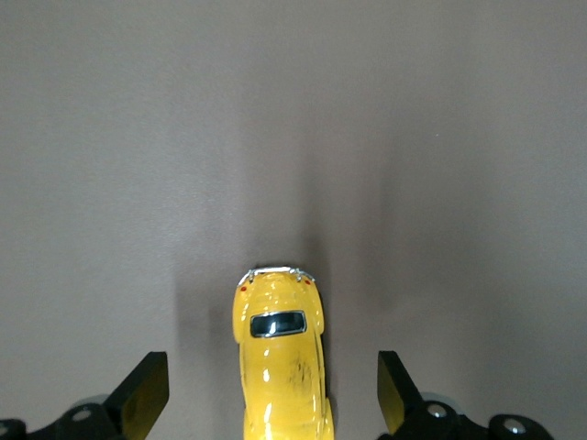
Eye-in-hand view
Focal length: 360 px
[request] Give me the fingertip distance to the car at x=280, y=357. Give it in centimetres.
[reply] 0.6cm.
